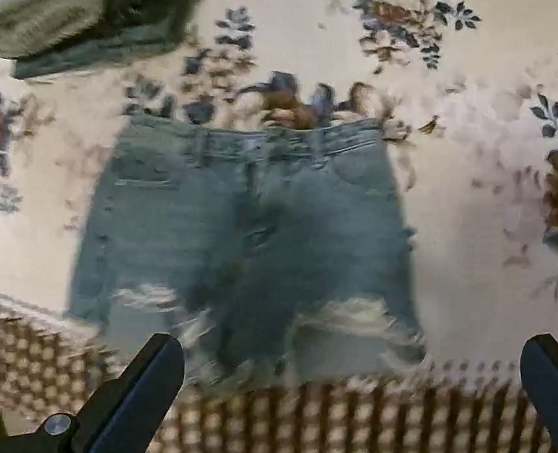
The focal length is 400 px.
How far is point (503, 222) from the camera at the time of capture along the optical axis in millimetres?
406

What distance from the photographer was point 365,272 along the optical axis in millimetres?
428

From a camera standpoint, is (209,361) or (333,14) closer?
(209,361)

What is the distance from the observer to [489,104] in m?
0.44

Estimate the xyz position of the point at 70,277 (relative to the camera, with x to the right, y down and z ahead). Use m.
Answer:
(-0.304, 0.072, 0.522)

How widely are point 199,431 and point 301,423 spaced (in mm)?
129

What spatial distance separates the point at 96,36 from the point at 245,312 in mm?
429

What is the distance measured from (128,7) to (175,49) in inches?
4.38

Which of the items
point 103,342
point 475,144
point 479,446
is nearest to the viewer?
point 479,446

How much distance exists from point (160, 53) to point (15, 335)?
497 mm

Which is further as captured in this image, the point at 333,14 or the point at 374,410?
the point at 333,14

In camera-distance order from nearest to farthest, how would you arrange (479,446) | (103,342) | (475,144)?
(479,446), (475,144), (103,342)

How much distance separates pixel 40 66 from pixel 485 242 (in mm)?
689

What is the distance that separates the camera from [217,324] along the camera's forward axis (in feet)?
1.47

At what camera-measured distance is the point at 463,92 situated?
44.6 cm

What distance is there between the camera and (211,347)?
1.446 feet

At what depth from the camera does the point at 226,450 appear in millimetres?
430

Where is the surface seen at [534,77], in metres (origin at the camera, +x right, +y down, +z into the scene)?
(0.331, -0.202, 0.428)

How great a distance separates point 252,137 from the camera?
0.50 m

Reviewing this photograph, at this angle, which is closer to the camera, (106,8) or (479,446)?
(479,446)

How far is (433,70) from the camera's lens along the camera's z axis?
0.46 meters

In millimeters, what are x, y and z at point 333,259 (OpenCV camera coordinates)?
(60, 36, 439)

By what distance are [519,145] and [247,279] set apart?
367 mm
